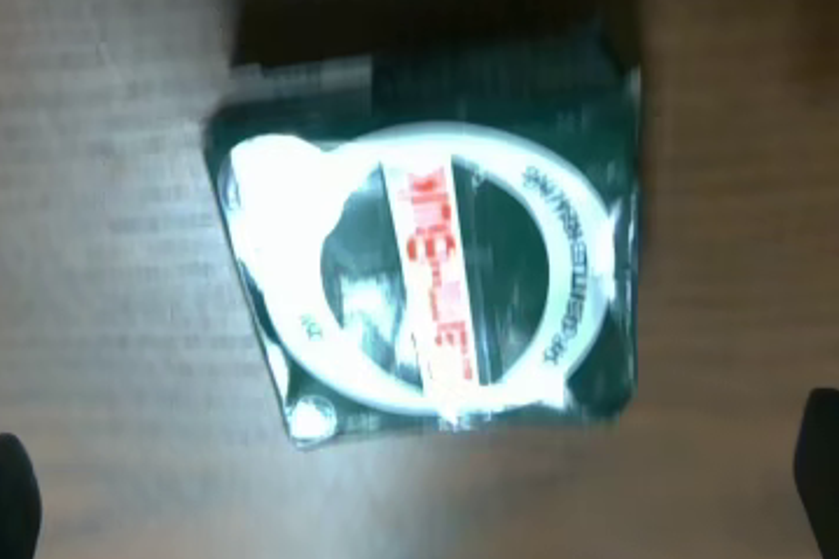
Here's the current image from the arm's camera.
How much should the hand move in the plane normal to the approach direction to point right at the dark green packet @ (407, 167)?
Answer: right: 3 mm / up: 30 mm
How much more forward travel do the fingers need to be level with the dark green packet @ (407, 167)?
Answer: 28 mm
